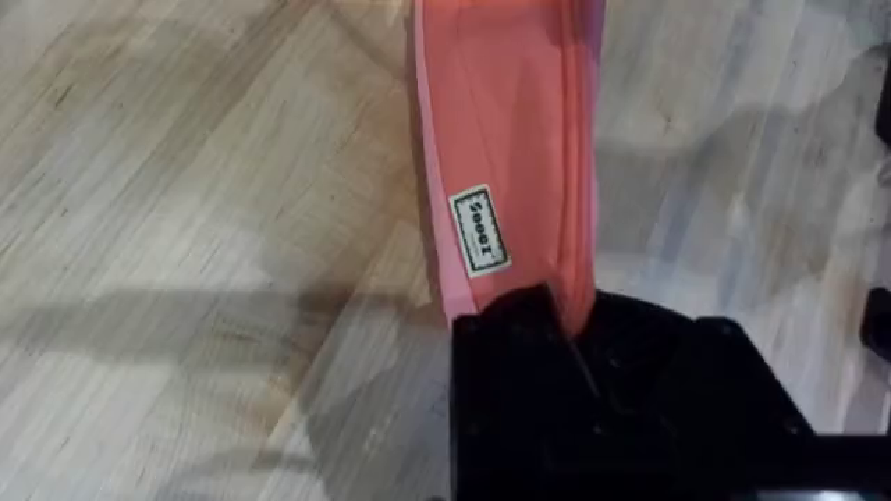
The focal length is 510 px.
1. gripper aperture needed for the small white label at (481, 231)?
1.8 cm, roughly.
